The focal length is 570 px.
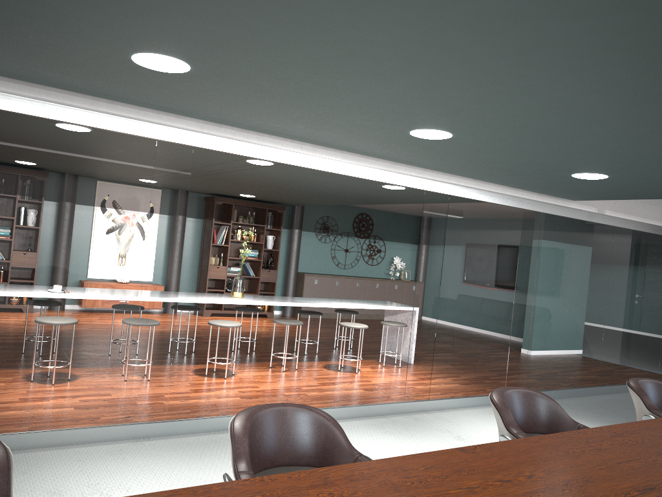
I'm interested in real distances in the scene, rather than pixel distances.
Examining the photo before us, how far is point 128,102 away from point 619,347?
586 centimetres

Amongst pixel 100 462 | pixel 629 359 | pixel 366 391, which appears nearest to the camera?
pixel 100 462

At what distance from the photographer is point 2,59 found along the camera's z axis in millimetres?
2690

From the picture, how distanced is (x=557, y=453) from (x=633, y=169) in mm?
2600

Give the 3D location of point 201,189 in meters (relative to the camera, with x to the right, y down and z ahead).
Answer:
(-2.01, -0.92, 8.88)

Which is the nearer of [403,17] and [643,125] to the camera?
[403,17]

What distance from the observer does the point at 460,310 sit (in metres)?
5.12

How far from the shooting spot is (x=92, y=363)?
11.3 ft

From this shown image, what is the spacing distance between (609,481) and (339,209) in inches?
387

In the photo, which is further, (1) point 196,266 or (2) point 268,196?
(1) point 196,266

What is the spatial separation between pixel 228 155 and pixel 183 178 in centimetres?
138

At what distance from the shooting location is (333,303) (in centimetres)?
646

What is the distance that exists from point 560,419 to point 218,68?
7.06 ft

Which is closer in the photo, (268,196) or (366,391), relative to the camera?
(366,391)

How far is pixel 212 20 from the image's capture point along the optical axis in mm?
1939

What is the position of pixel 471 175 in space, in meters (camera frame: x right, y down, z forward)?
(1.17, -0.61, 4.77)

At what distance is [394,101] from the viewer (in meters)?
2.73

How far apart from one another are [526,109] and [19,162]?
269 centimetres

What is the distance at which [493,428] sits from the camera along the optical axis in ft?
15.2

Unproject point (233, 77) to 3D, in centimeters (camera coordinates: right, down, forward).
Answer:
(-44, -77, 259)

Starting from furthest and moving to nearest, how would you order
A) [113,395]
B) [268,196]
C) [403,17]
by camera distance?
[268,196]
[113,395]
[403,17]

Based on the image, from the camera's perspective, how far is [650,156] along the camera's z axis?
3353 mm

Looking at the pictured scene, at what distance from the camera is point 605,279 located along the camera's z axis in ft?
20.7
